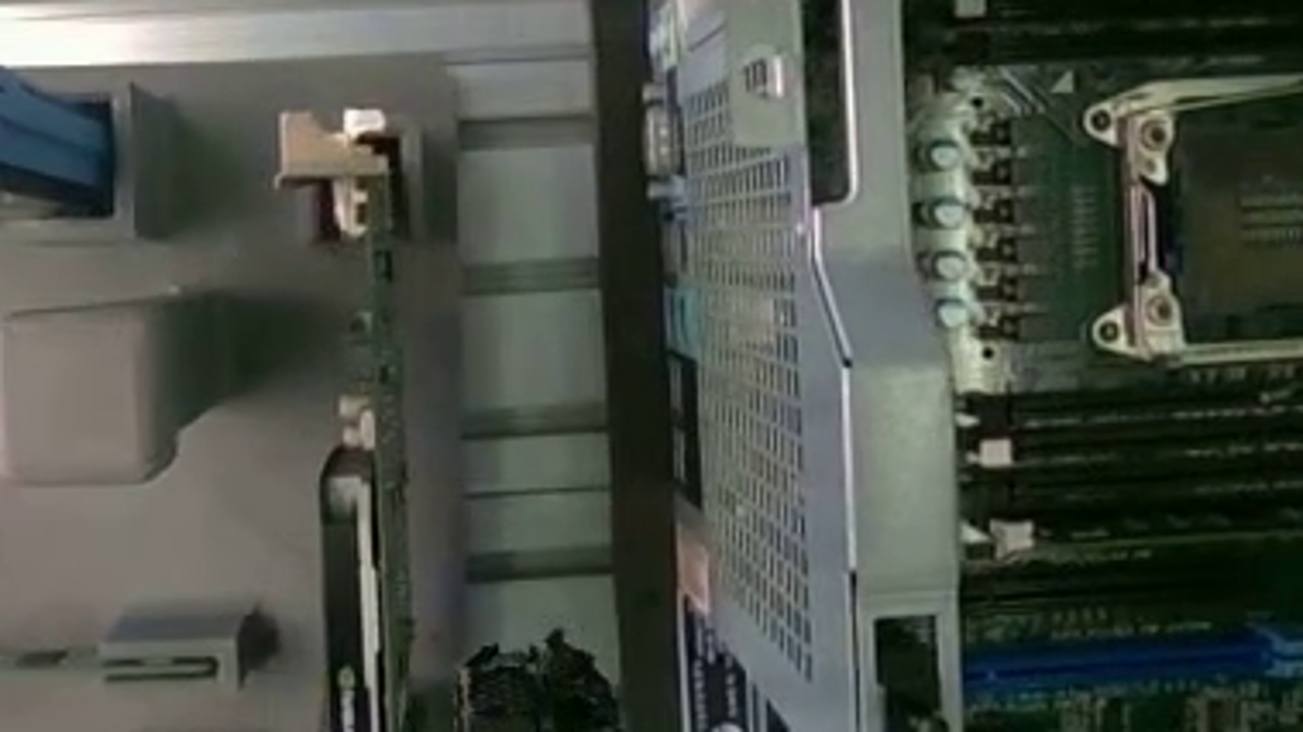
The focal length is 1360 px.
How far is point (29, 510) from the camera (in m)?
0.36
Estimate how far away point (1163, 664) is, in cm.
36.1
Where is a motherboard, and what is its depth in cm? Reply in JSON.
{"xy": [1242, 132], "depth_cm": 35.6}
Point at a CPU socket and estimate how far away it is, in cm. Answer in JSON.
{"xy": [1280, 207], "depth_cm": 35.7}
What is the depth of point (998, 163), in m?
0.35
